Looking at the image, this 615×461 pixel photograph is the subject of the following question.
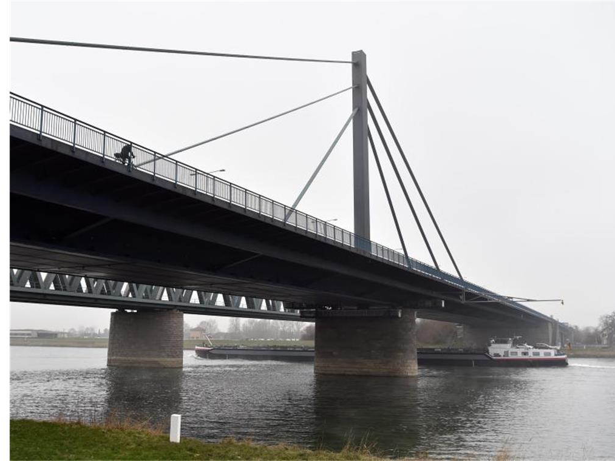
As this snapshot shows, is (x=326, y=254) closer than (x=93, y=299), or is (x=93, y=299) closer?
(x=326, y=254)

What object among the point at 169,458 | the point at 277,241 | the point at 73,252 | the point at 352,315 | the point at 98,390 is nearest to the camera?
the point at 169,458

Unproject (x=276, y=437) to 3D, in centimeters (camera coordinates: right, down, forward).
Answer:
(-121, 810, 2688)

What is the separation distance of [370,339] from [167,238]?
37.7 meters

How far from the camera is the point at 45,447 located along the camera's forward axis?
17.3 metres

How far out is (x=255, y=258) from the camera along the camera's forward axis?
138 feet

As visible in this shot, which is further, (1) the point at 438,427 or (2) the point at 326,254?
(2) the point at 326,254

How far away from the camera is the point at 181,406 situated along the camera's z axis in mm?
38646

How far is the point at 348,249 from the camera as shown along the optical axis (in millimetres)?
43527

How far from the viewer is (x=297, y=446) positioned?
22.8 metres

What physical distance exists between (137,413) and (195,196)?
43.4 ft

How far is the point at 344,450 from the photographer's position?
20173 millimetres

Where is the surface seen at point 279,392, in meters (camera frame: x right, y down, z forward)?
(-1.98, 11.55, 48.79)

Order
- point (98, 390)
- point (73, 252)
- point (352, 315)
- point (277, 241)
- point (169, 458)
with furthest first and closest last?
point (352, 315)
point (98, 390)
point (277, 241)
point (73, 252)
point (169, 458)

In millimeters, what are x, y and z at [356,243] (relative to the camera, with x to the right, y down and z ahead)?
(3307, 878, 46017)

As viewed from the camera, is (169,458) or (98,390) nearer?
(169,458)

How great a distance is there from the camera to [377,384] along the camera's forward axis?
183 ft

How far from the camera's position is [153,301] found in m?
79.8

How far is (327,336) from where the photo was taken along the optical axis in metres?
69.3

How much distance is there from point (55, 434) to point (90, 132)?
10621 mm

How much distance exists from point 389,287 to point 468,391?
11.9 m

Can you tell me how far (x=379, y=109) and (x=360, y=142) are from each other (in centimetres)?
503

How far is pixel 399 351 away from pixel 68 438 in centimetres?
4969
